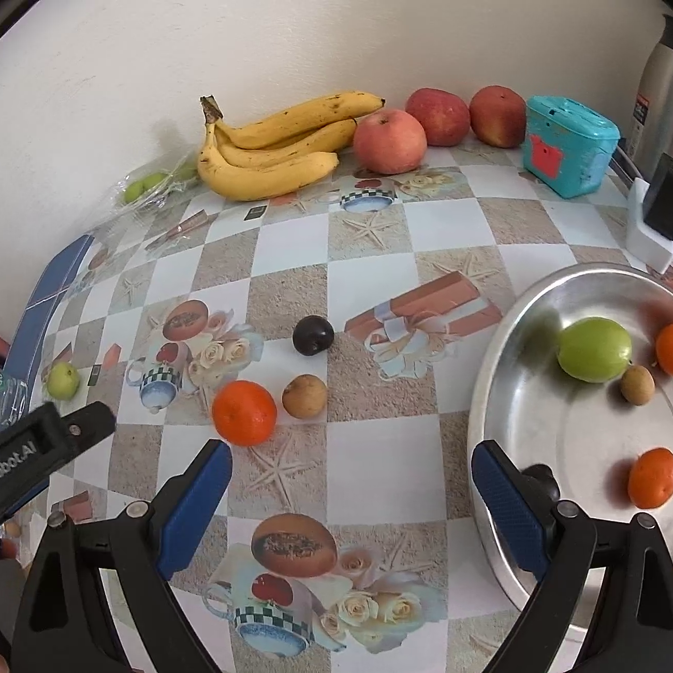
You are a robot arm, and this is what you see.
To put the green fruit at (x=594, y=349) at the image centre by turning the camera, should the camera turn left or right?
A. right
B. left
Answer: A
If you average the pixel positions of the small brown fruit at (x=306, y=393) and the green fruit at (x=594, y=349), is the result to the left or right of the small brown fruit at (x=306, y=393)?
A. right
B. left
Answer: A
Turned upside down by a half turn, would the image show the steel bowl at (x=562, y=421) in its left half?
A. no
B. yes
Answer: B
